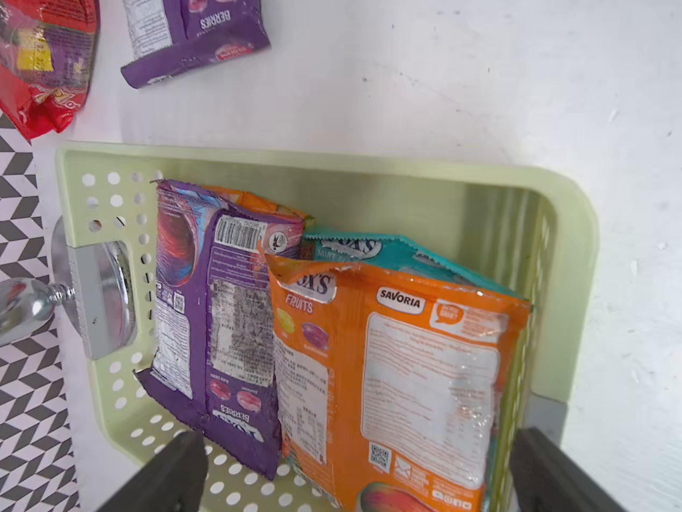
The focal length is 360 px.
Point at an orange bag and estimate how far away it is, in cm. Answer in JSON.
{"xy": [393, 347], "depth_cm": 15.4}
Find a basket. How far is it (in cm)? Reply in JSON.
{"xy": [508, 219], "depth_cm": 18.0}
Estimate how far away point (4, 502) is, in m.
0.493
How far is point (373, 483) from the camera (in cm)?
17.6
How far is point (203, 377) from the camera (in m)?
0.245
